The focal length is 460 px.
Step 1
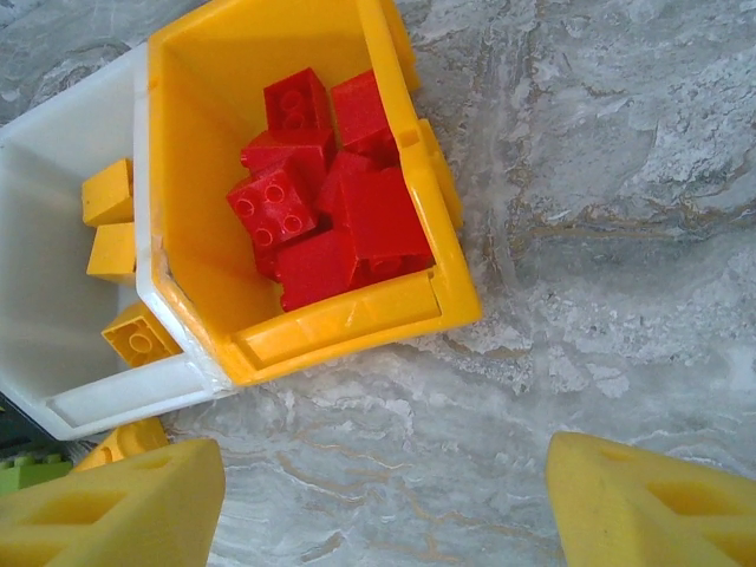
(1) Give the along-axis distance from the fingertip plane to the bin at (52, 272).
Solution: 177 mm
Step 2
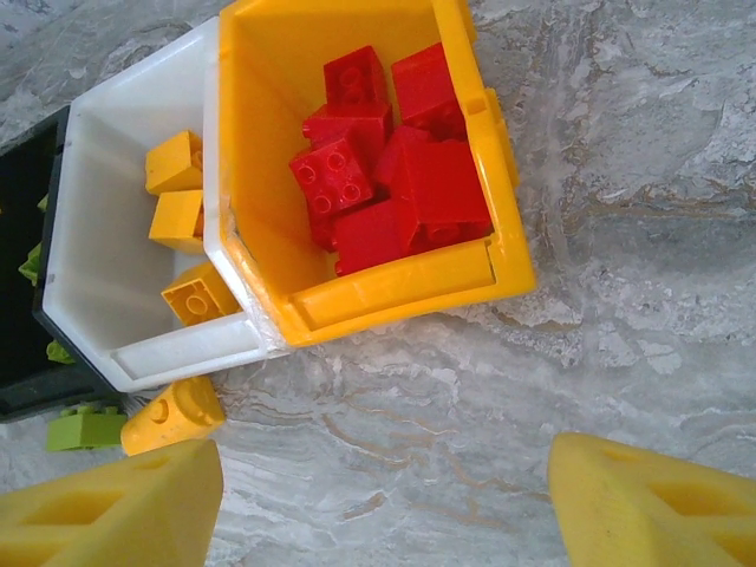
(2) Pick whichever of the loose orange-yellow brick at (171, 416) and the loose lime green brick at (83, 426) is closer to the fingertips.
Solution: the loose orange-yellow brick
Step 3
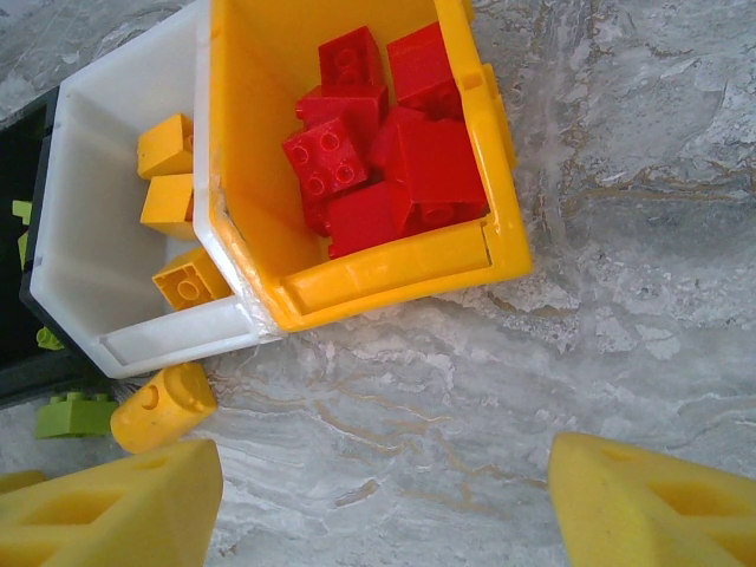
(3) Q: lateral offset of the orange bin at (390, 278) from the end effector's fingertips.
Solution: right 4 mm
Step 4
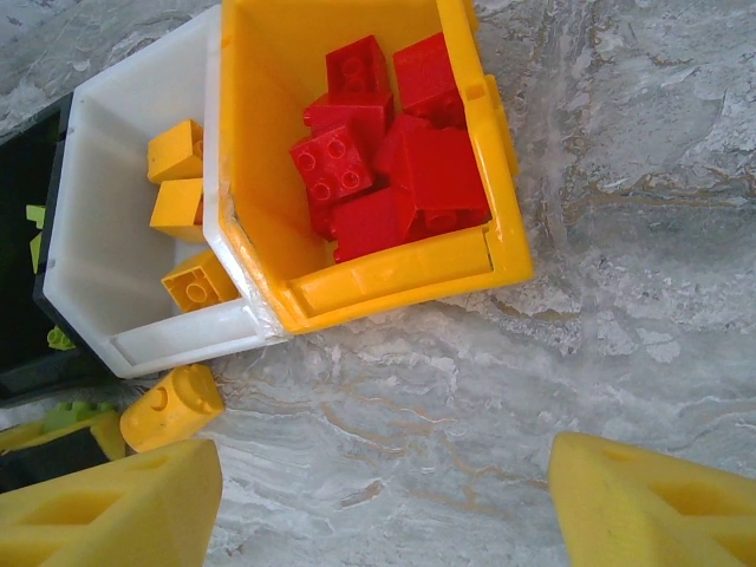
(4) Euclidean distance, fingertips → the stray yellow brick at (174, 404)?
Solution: 198 mm
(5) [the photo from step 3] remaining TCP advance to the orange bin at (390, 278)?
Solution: 111 mm
